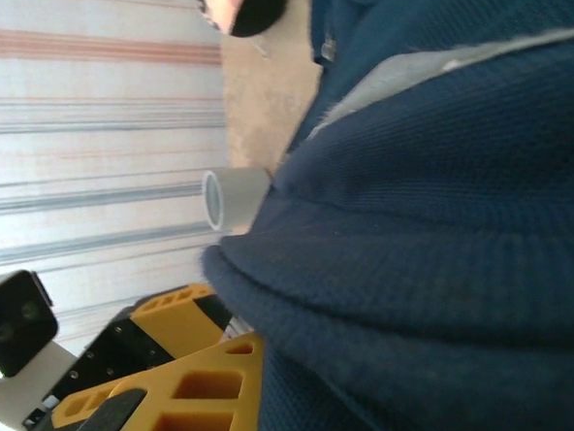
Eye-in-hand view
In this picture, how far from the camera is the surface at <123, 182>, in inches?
About 23.8 inches.
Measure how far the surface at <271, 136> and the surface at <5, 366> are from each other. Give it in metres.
About 0.356 metres.
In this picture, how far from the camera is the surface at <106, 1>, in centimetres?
About 54.1 centimetres.
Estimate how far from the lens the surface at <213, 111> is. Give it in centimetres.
About 64.7 centimetres.
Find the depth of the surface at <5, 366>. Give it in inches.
About 7.1 inches.
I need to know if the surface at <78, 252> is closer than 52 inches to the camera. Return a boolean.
True
